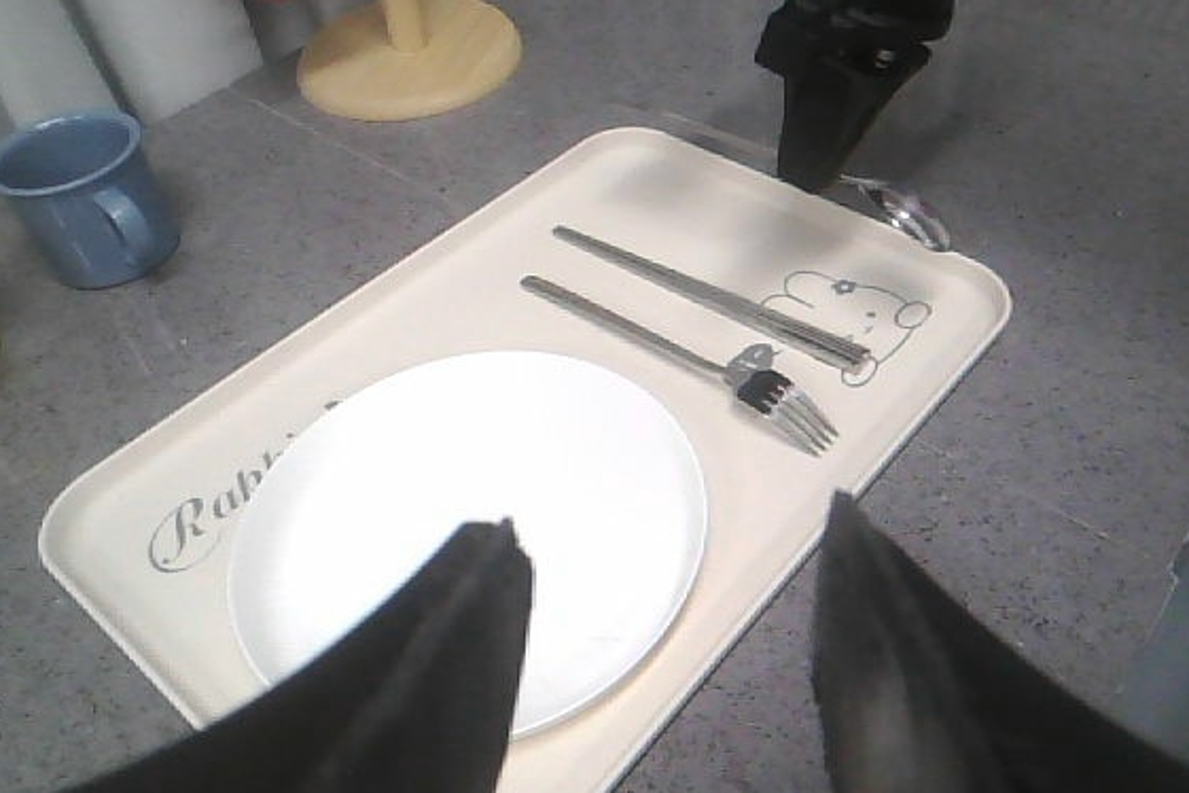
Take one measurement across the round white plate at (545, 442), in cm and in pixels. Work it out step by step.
Real size ≈ 18.0 cm
Edge pixels: (261, 486), (694, 578)
Apparent size = √((694 - 261)² + (578 - 486)²) = 443 px
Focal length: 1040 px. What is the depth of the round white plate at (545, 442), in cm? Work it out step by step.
Depth = focal length × real size / apparent size = 1040 × 18.0 / 443 = 42.3 cm
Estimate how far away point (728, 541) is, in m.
0.414
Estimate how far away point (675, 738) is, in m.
0.361
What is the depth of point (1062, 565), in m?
0.401
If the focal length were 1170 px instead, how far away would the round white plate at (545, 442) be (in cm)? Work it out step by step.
Depth = focal length × real size / apparent size = 1170 × 18.0 / 443 = 47.5 cm
